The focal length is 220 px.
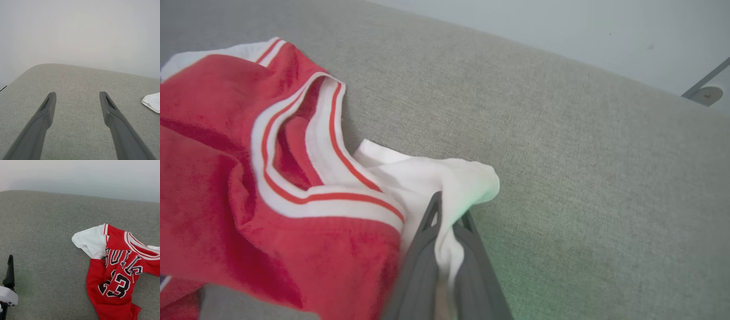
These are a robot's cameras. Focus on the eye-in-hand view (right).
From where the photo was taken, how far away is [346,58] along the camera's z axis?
216mm

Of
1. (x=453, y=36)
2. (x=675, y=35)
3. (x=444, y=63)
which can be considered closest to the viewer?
(x=444, y=63)

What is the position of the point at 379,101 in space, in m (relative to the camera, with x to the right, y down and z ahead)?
(-0.056, -0.050, 0.190)

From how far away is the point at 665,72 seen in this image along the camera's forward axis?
33.9 cm

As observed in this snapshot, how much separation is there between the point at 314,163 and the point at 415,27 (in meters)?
0.199

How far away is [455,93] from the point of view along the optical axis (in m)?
0.198

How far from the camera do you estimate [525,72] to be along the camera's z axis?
0.723ft

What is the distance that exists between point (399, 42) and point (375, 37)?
0.029 meters

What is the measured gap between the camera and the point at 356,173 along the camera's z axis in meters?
0.133

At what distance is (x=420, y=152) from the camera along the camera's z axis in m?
0.168

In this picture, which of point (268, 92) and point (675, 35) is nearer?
point (268, 92)

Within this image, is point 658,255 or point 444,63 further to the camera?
point 444,63

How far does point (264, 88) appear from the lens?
0.164 meters

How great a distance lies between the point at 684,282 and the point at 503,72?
21.1 centimetres

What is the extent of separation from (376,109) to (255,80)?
0.093 metres

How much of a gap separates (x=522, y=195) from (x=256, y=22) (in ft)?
1.142

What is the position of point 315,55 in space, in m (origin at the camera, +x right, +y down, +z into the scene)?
(-0.130, -0.104, 0.217)

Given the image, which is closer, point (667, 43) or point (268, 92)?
point (268, 92)

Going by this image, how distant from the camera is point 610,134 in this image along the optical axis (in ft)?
0.612

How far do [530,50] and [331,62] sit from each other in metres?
0.209

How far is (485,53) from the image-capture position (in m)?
0.232

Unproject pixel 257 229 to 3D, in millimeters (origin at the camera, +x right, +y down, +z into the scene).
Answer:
(-95, 36, 109)

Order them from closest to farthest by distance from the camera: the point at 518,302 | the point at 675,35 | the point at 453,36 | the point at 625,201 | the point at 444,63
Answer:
the point at 518,302 < the point at 625,201 < the point at 444,63 < the point at 453,36 < the point at 675,35
